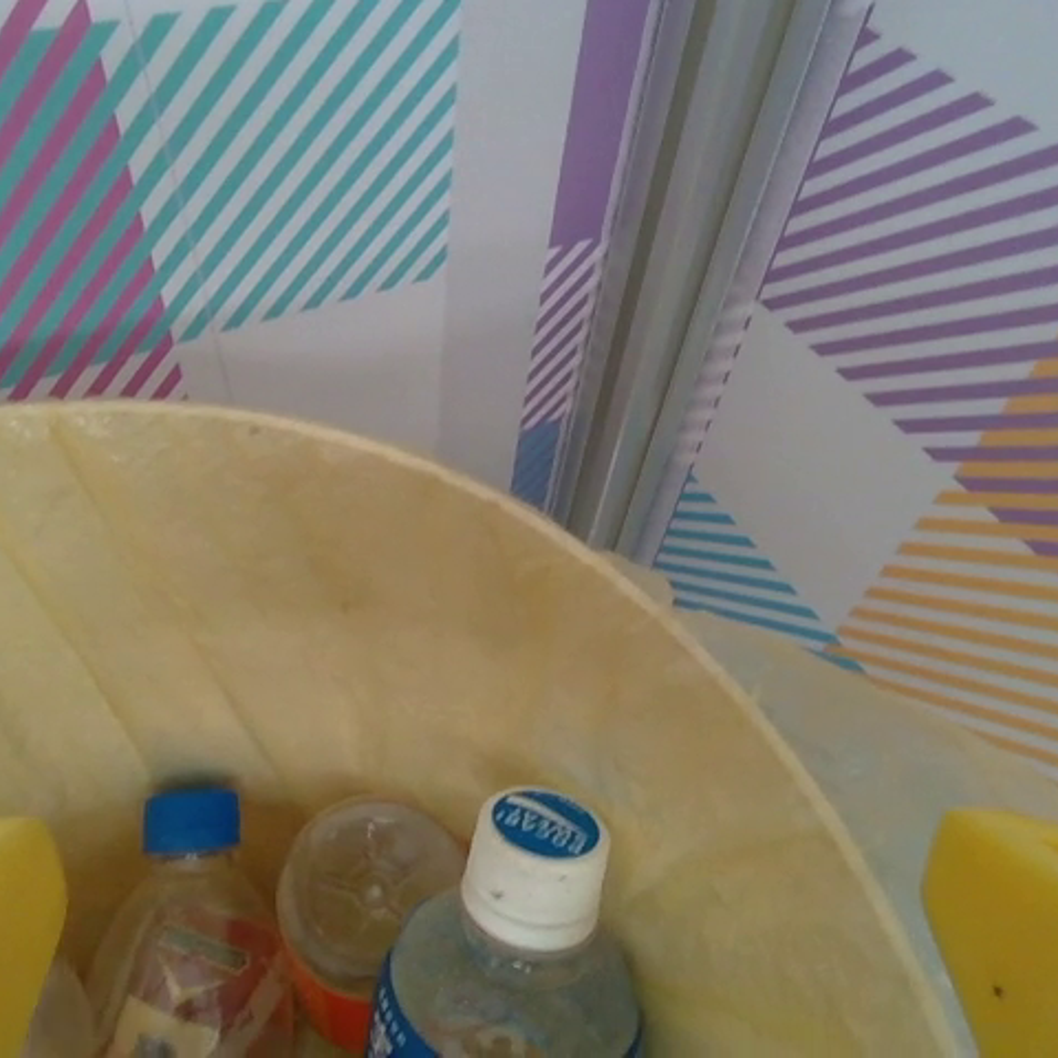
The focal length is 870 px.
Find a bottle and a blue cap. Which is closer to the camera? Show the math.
Bottle: at (503, 968), depth ≈ 18.7 cm
Blue cap: at (190, 821), depth ≈ 27.1 cm
Depths: 18.7 < 27.1
Closer to the camera: bottle
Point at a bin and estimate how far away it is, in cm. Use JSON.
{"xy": [58, 607], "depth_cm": 20.8}
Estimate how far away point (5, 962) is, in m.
0.08
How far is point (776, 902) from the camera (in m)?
0.15
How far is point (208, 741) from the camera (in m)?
0.27
